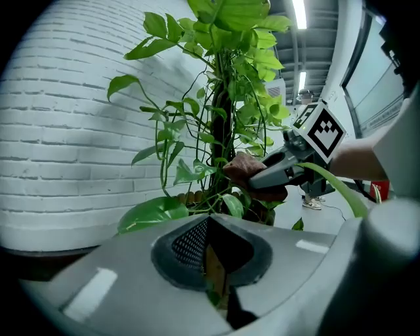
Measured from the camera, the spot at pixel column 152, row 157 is 0.466 m away.
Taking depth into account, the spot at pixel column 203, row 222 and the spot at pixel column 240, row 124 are 0.320 m apart.
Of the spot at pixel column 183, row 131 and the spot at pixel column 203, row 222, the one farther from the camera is the spot at pixel column 183, row 131.
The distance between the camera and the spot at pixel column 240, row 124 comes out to 0.317 m.
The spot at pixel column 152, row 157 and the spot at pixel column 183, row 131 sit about 0.265 m from each other.
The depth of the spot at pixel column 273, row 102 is 0.313 m.
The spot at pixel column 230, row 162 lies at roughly 0.185 m from the camera.
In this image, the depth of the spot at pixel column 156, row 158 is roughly 0.484 m.
